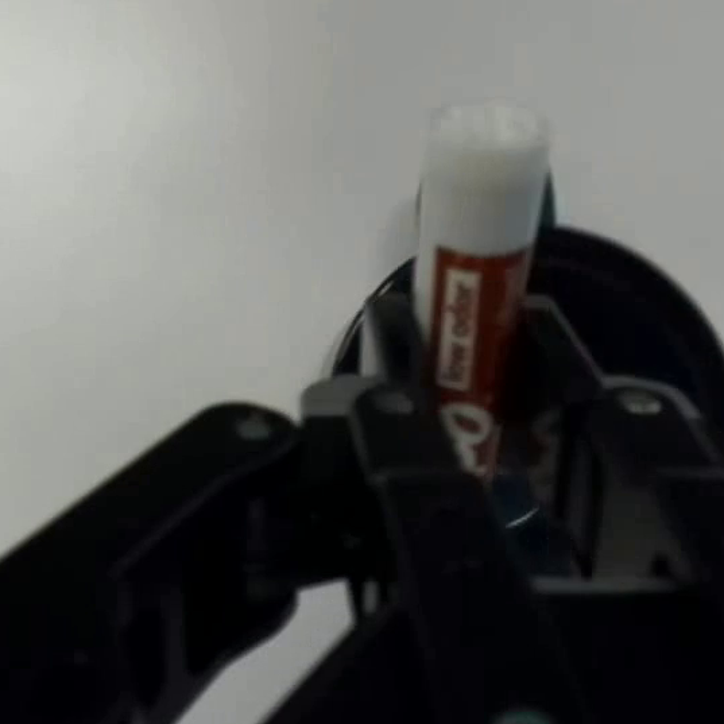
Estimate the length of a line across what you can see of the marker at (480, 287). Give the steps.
Real span ≈ 1.8 cm
Edge pixels: (413, 275), (524, 295)
Apparent span = √((524 - 413)² + (295 - 275)²) = 113 px
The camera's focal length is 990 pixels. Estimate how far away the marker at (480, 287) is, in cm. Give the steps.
Depth = focal length · real span / apparent span = 990 · 1.8 / 113 = 15.8 cm
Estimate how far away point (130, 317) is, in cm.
33.2
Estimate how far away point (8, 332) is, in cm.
33.0
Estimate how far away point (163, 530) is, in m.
0.101
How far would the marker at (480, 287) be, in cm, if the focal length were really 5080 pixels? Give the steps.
Depth = focal length · real span / apparent span = 5080 · 1.8 / 113 = 80.9 cm
